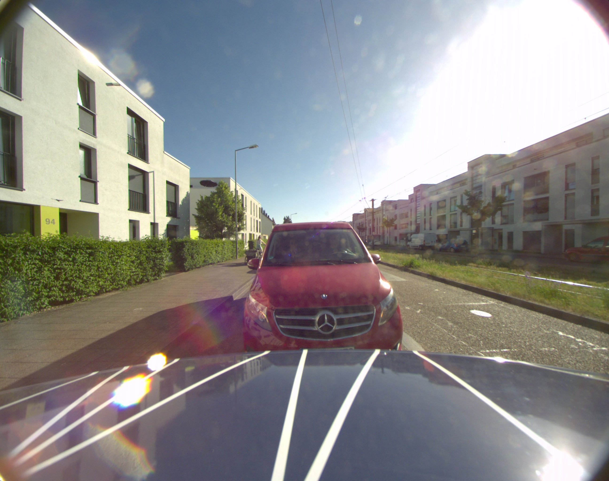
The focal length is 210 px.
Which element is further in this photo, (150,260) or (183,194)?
(183,194)

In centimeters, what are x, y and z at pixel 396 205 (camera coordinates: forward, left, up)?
(6101, -2574, 1076)

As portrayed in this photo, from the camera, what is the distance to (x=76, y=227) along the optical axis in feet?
30.1

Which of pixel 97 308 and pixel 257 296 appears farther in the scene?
pixel 97 308

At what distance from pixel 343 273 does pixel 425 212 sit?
48.4 metres

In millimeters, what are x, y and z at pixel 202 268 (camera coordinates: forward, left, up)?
(11494, 5540, -1369)

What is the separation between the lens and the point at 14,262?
3.83 meters

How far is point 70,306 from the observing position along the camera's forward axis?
4.91 m

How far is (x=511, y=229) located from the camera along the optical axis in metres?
26.0

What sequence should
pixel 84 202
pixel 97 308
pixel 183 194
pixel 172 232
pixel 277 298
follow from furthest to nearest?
1. pixel 183 194
2. pixel 172 232
3. pixel 84 202
4. pixel 97 308
5. pixel 277 298

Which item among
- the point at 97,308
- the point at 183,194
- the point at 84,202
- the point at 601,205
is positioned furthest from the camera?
the point at 601,205

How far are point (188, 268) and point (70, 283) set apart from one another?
16.5 ft

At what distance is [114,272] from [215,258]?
6.91 m

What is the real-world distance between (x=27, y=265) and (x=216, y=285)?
14.0ft

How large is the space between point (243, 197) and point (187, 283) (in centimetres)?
2612

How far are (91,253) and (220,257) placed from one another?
8.48 m

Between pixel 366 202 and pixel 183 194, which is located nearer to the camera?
pixel 183 194

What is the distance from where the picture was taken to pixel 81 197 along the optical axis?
859 cm

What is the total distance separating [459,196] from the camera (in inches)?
1357

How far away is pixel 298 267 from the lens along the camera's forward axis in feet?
13.3

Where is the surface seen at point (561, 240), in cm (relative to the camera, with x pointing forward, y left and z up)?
(2096, -2505, 19)

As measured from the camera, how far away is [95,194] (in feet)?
30.0

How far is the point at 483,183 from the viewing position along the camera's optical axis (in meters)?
29.7
